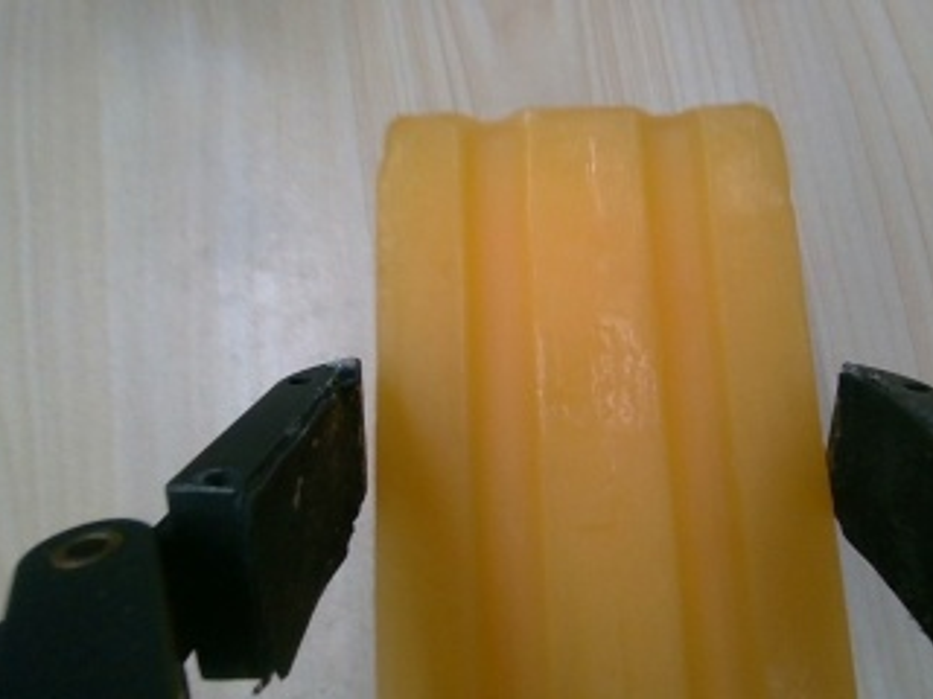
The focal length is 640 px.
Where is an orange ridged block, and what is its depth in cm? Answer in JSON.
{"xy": [607, 554], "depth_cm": 9.6}
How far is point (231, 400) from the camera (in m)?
0.189
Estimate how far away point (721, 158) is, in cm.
10.8
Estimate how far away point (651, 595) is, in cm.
9.5
